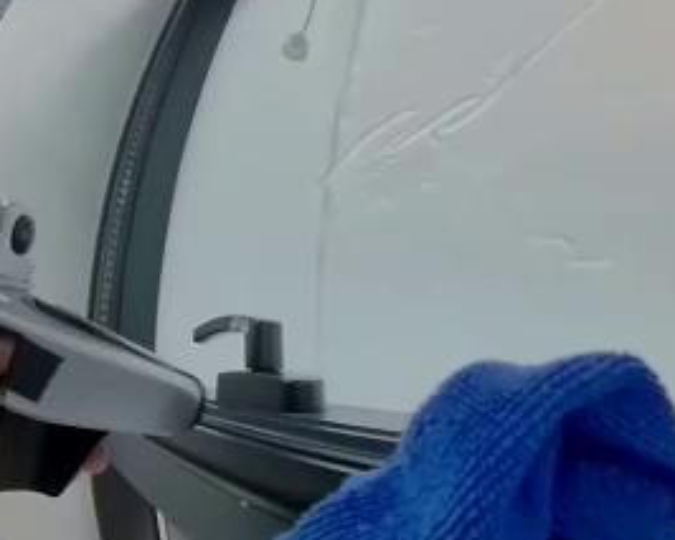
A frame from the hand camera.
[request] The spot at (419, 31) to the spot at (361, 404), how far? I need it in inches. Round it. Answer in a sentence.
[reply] The Euclidean distance from the spot at (419, 31) to the spot at (361, 404) measures 12 in.
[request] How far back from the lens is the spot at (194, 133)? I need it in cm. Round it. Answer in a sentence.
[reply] The distance from the camera to the spot at (194, 133) is 67 cm.
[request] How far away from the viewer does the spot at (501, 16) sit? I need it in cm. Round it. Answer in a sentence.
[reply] From the viewpoint of this photo, the spot at (501, 16) is 25 cm away.
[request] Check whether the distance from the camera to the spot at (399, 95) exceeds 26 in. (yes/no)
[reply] No
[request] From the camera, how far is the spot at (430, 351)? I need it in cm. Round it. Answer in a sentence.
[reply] The camera sees the spot at (430, 351) at a depth of 23 cm.
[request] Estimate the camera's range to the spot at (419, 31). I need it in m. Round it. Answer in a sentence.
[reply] Measured from the camera, the spot at (419, 31) is 0.31 m away.
